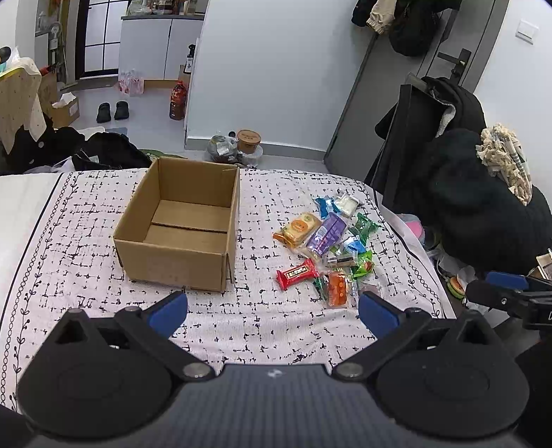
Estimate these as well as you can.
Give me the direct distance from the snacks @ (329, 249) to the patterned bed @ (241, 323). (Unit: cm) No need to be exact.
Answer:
Roughly 22 centimeters.
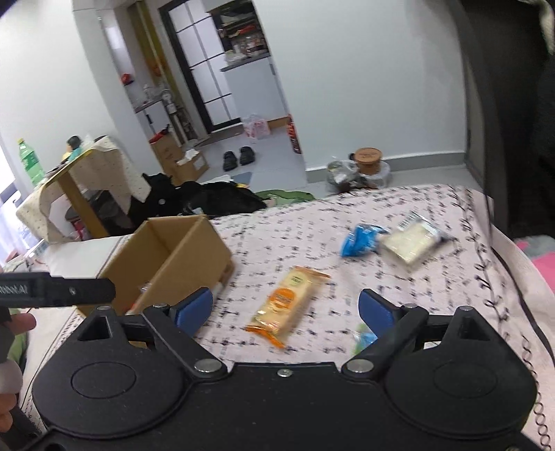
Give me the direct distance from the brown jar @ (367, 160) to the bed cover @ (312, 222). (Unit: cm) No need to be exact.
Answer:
Roughly 92 centimeters.
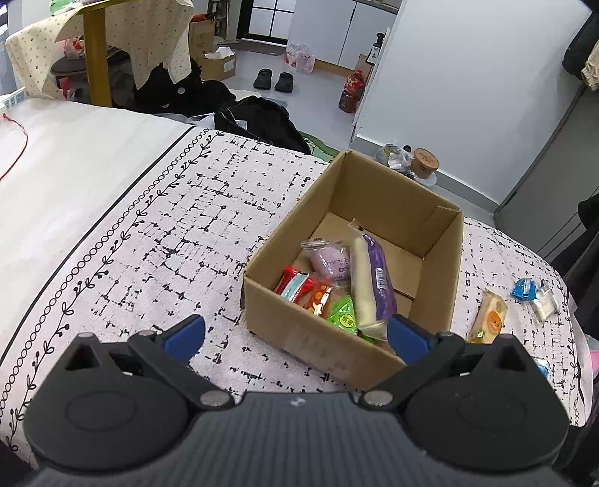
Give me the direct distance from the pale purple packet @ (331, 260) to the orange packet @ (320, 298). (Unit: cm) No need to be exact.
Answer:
Roughly 5 centimeters.
